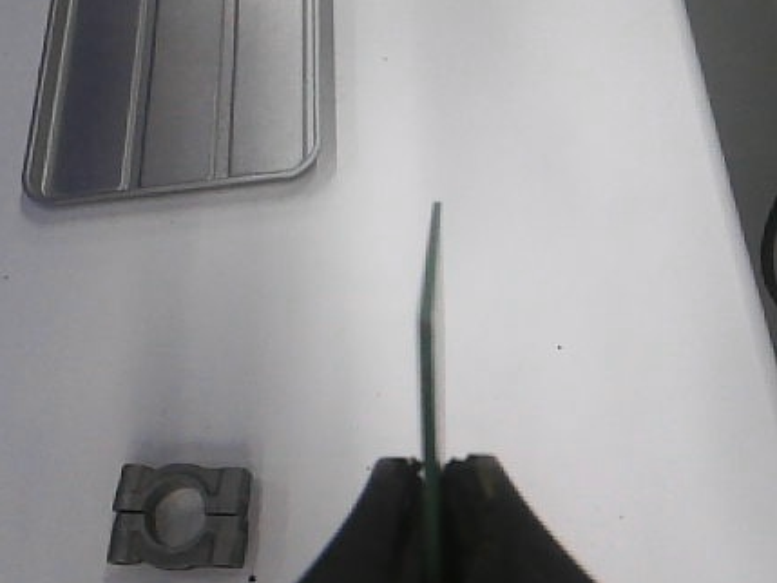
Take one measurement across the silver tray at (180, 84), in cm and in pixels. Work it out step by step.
True size: about 14.1 cm
Opposite edges: (42, 62), (316, 62)
Size in the image = 316 - 42 = 274 px
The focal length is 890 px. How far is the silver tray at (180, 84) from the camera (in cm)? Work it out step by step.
Depth = focal length * true size / size in the image = 890 * 14.1 / 274 = 45.8 cm
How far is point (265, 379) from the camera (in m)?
0.376
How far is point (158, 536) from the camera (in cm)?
35.0
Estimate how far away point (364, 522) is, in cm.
10.2
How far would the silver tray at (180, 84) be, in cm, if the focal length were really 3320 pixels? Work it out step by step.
Depth = focal length * true size / size in the image = 3320 * 14.1 / 274 = 170.8 cm
